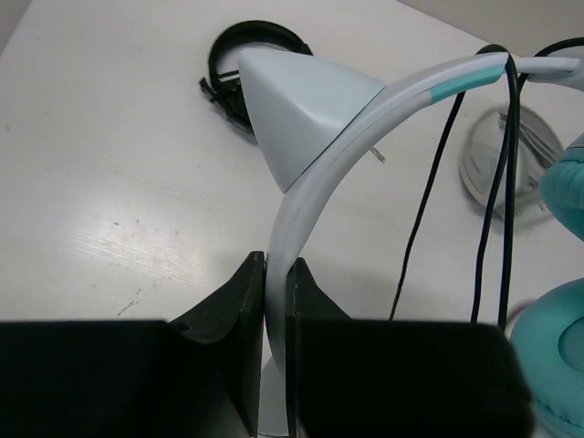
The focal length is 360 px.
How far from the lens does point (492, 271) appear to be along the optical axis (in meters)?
0.578

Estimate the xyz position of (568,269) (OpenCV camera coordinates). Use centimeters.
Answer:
(47.9, 8.2, 61.5)

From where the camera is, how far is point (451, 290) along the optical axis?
0.553 meters

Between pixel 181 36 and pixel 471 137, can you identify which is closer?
pixel 181 36

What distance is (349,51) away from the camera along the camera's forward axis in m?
0.600

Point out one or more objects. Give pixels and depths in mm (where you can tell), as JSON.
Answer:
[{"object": "turquoise ear cup", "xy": [552, 347], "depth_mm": 155}, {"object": "thin black cable", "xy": [425, 201]}]

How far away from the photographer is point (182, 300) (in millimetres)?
460

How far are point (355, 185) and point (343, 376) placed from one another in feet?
1.748

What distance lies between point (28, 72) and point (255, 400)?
55.6cm

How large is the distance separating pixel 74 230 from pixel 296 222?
42.5cm

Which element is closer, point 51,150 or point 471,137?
point 51,150

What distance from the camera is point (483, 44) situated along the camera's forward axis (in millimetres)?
676

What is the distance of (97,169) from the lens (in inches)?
18.38

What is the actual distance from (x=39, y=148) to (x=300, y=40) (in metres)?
0.389

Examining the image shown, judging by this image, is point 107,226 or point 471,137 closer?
point 107,226

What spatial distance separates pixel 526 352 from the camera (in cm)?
16.0

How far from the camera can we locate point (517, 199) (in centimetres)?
52.1

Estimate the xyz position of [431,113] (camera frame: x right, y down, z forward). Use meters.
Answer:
(0.239, -0.187, 0.614)
